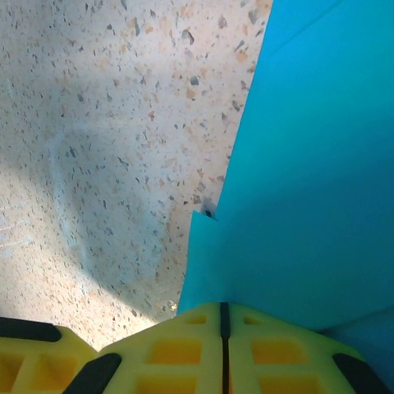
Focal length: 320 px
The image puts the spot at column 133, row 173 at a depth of 11cm.
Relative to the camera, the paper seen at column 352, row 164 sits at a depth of 6cm.
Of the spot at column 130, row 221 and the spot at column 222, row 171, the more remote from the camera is the spot at column 130, row 221.
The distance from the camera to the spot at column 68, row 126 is 14cm.
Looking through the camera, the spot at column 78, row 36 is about 12cm away.
